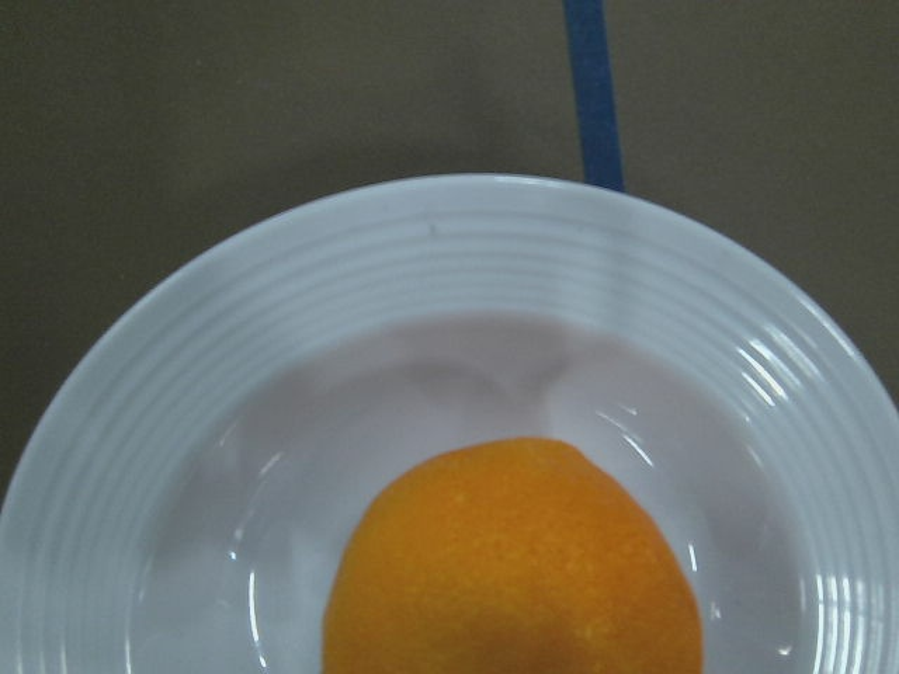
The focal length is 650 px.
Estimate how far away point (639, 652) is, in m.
0.132
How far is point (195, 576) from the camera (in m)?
0.156
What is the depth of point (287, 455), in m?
0.157
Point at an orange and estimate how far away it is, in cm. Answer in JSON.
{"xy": [503, 560], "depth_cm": 13.5}
